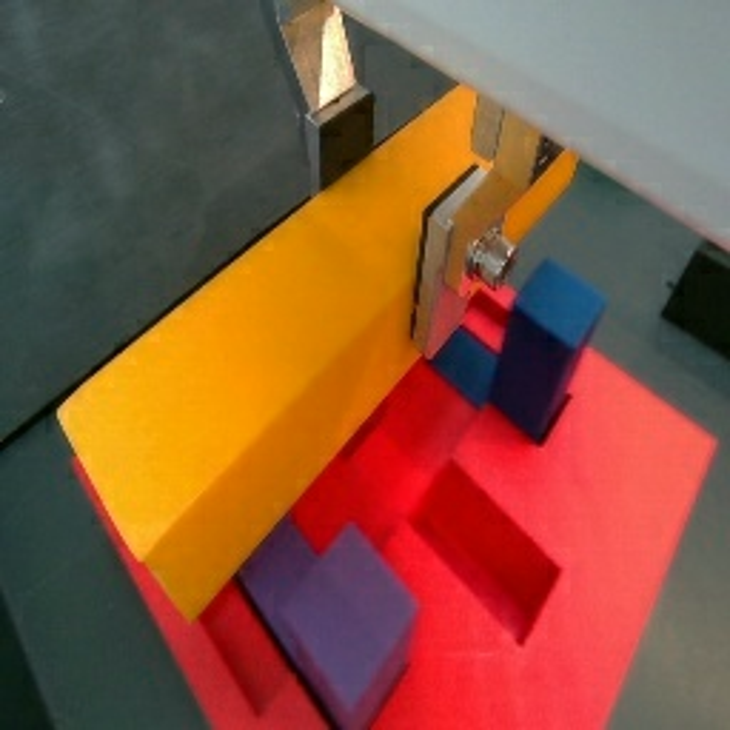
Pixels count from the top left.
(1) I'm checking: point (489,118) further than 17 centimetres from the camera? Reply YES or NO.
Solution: NO
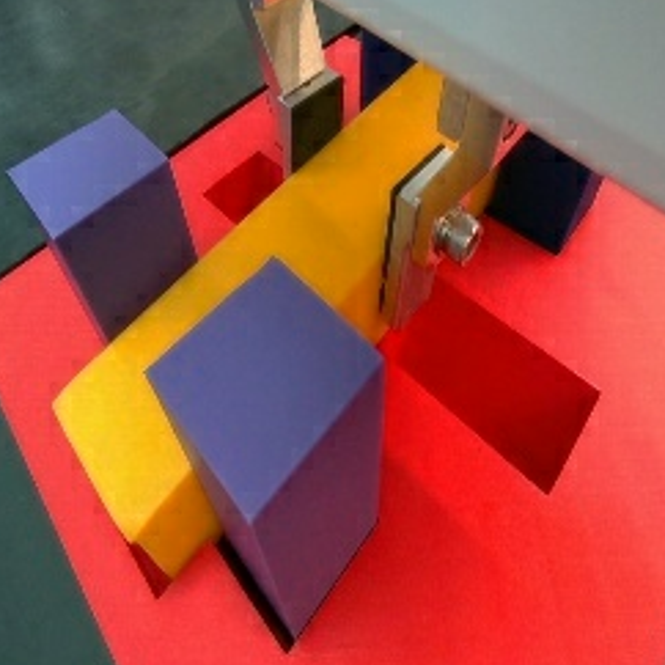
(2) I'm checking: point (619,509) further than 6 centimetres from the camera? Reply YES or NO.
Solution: YES
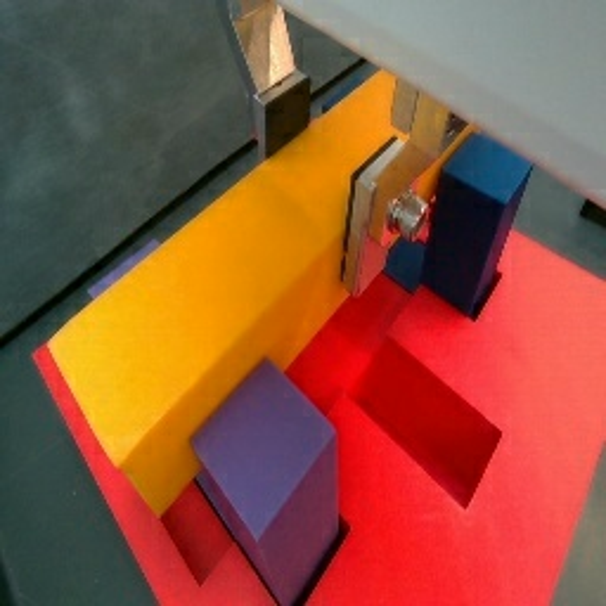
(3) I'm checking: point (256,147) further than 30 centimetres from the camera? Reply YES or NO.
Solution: YES
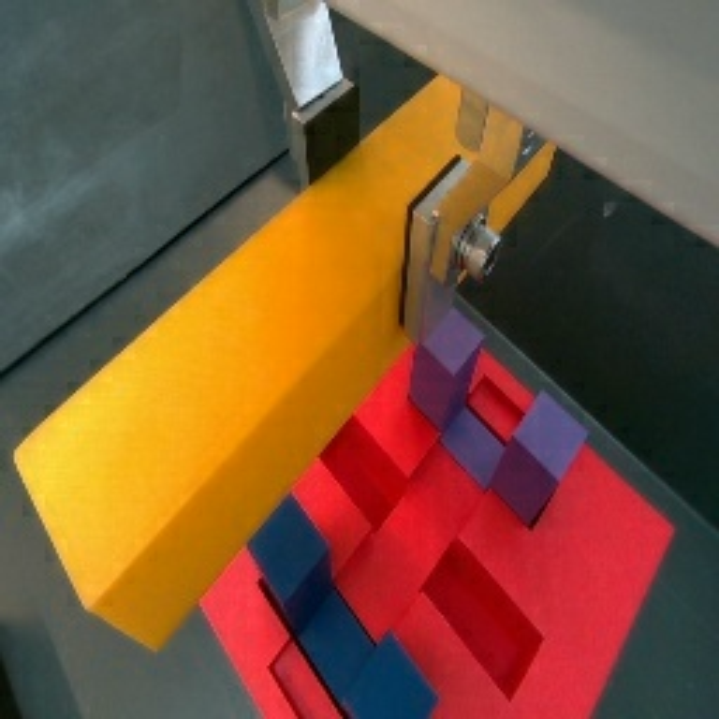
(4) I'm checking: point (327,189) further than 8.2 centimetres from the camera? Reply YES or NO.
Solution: YES
